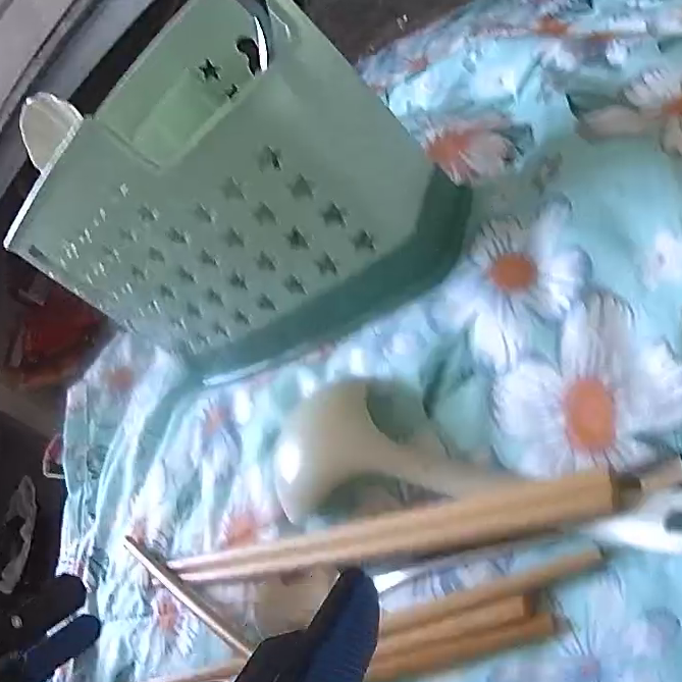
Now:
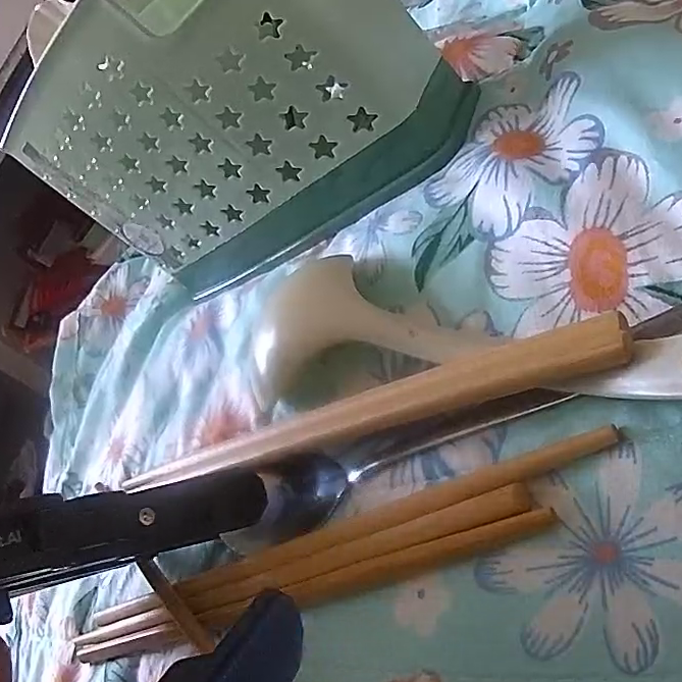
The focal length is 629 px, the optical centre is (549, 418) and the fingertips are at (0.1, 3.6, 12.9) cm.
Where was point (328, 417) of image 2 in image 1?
[353, 535]
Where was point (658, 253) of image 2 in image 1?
[641, 401]
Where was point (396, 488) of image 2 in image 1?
[417, 597]
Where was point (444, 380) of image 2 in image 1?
[457, 516]
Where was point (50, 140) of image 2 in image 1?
[56, 246]
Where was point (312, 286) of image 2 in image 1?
[331, 416]
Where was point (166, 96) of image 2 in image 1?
[171, 218]
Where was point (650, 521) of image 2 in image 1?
[627, 641]
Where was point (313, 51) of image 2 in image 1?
[314, 181]
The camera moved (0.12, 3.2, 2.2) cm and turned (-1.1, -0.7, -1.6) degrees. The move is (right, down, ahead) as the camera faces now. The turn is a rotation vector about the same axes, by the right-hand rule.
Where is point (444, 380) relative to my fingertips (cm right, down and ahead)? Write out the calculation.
In image 1: (457, 516)
Lens distortion: small
Without the rotation = (457, 516) rotated by (1.1, 0.7, 1.6) degrees = (463, 501)
Disparity in y = 501 − 380 = 121 px
Pixels from centre = 501 − 418 = 83 px
Depth = (focal length × move down − pixels from centre × move ahead) ÷ disparity = (629 × 3.2 − 83 × 2.2) ÷ 121 = (2012.8 − 182.6) ÷ 121 = 1830.2 ÷ 121 = 15.1 cm
Right of the camera = (x − centre x) × depth ÷ focal length = (444 − 549) × 15.1 ÷ 629 = -2.5 cm
Down from the camera = (y − centre y) × depth ÷ focal length = (380 − 418) × 15.1 ÷ 629 = -0.9 cm
From the fingertips = (right, down, depth) − fingertips = (-2.5, -0.9, 15.1) − (0.1, 3.6, 12.9) = (-2.6, -4.5, 2.2) cm
Between the fingers? no
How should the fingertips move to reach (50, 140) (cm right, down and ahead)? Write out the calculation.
In image 1: (56, 246)
Lens distortion: too large to triangulate
Estimated depth ≈ 18.0 cm
Right of the camera ≈ -20.8 cm
Down from the camera ≈ -11.6 cm
From the fingertips = (right, down, depth) − fingertips = (-20.8, -11.6, 18.0) − (0.1, 3.6, 12.9) = (-20.9, -15.2, 5.1) cm
Between the fingers? no
